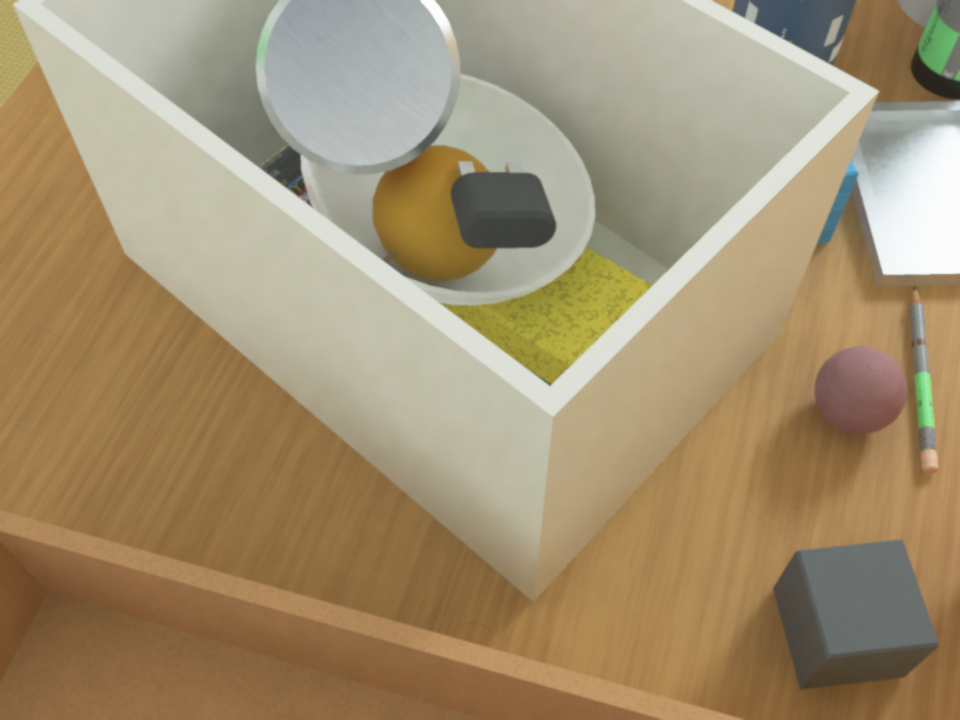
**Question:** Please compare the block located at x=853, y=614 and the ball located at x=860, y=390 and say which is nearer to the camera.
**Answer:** block

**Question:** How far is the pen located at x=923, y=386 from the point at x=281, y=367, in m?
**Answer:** 0.322

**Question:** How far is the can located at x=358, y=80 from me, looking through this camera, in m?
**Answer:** 0.447

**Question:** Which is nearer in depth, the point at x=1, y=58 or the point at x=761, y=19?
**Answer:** point at x=761, y=19

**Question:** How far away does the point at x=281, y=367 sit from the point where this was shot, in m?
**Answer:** 0.530

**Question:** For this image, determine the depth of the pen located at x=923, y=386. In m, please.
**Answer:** 0.544

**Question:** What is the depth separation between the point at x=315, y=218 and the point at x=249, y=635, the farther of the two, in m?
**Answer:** 0.062

